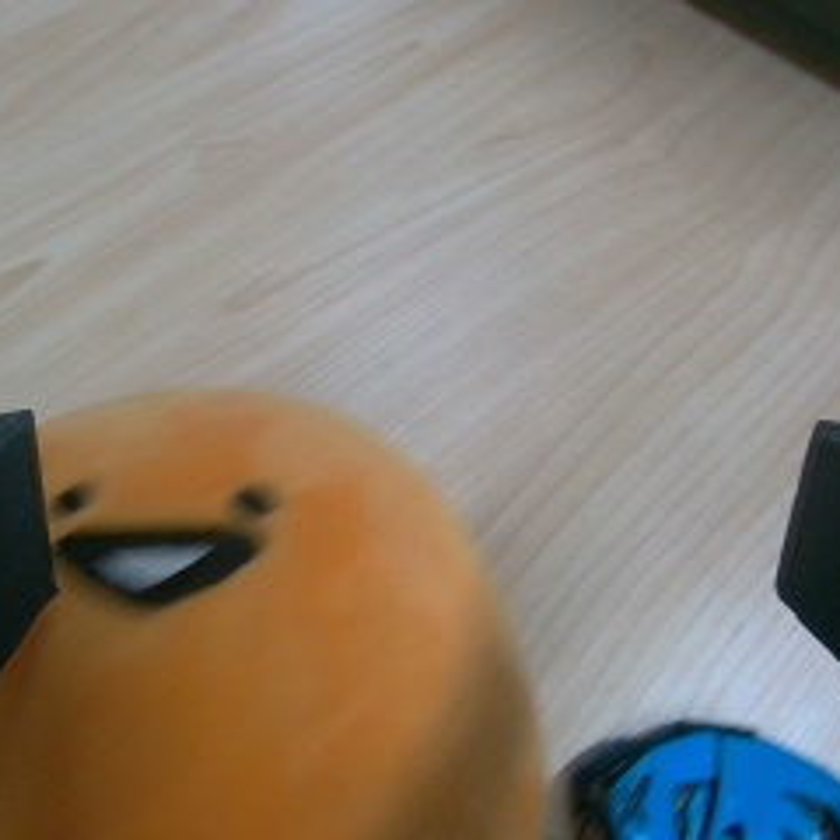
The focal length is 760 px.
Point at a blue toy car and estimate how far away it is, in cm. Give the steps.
Location: (722, 796)
Edge pixels: (568, 780), (838, 780)
Apparent size = 838 - 568 = 270 px
True size ~ 5.8 cm
Distance = focal length * true size / apparent size = 760 * 5.8 / 270 = 16.3 cm
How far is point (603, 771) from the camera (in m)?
0.174
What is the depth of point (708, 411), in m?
0.229
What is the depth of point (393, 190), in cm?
26.8
